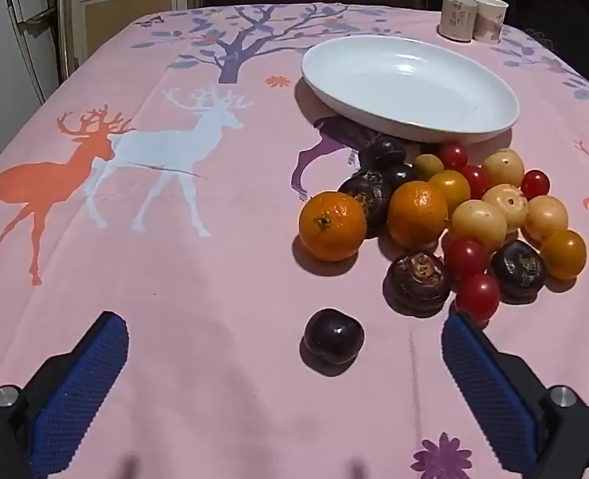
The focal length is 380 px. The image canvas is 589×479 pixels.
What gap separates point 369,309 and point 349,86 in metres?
0.289

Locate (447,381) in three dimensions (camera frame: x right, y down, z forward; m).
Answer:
(0.087, 0.083, 0.198)

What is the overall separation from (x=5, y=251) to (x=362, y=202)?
0.913 feet

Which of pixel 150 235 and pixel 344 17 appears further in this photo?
pixel 344 17

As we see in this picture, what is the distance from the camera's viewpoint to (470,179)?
11.33 inches

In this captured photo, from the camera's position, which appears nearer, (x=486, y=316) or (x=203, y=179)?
(x=486, y=316)

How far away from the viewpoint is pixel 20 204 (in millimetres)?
274

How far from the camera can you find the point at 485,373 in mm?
82

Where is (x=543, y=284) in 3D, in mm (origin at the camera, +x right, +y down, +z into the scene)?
(186, 37, 242)

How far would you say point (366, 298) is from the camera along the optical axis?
0.240 m

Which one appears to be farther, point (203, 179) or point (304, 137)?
point (304, 137)

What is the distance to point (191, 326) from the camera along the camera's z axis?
0.221m

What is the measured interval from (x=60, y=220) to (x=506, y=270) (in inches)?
13.17

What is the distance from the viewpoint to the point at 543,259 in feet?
0.795

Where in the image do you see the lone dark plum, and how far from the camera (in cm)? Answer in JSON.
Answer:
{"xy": [333, 340], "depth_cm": 19.6}

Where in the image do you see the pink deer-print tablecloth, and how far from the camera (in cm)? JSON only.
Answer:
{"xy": [178, 397], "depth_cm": 19.0}

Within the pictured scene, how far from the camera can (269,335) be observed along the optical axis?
220 millimetres

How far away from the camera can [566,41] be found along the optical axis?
3.848 ft

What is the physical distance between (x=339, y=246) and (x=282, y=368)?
0.084m
